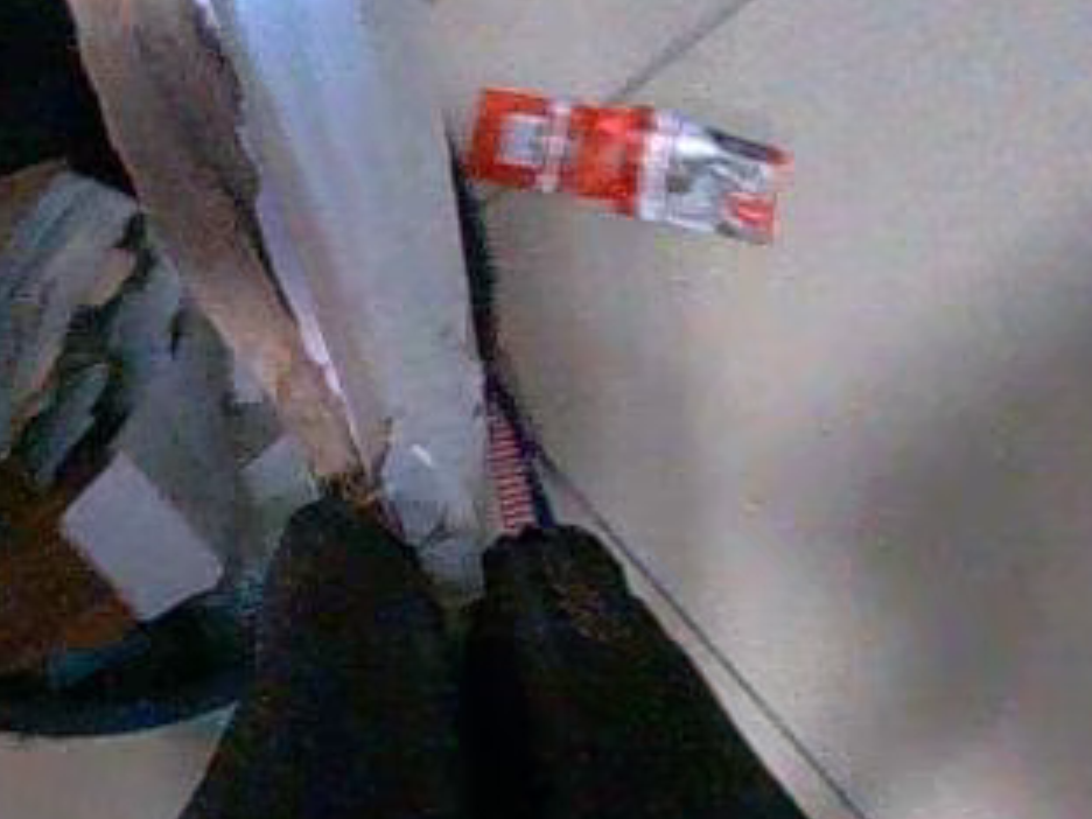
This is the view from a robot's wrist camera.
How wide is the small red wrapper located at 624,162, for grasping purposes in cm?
Around 5.9 cm
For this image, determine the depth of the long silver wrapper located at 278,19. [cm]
Around 8.9 cm
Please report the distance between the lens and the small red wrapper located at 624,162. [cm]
Around 75.6 cm
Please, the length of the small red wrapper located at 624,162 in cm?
Around 17.1 cm
